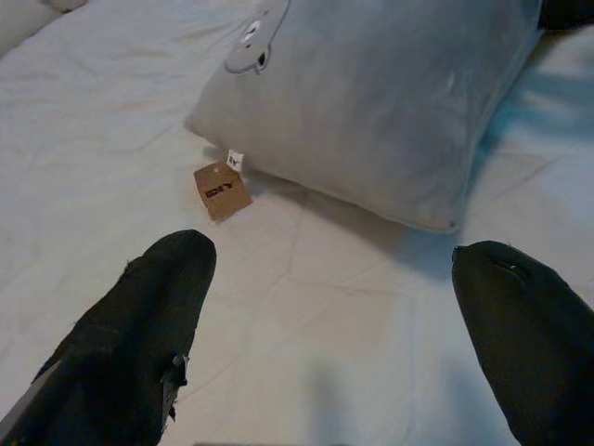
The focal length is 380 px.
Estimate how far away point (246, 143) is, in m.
0.289
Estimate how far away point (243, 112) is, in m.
0.274
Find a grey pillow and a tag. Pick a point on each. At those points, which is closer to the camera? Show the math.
Grey pillow: pixel (362, 101), depth ≈ 20.5 cm
Tag: pixel (221, 188), depth ≈ 31.5 cm
Comparison: 20.5 < 31.5
Closer to the camera: grey pillow
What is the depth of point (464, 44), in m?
0.198
